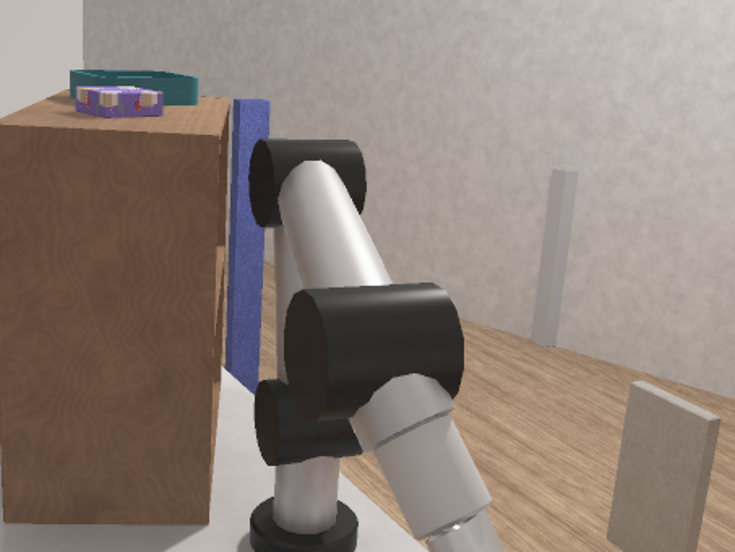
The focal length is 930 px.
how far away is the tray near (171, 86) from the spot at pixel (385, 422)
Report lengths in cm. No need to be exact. 80
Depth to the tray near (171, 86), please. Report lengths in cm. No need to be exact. 133
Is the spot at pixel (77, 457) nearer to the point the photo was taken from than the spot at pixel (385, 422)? no
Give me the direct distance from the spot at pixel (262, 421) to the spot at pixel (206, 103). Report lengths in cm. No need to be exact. 53
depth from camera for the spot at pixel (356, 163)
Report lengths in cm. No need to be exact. 109
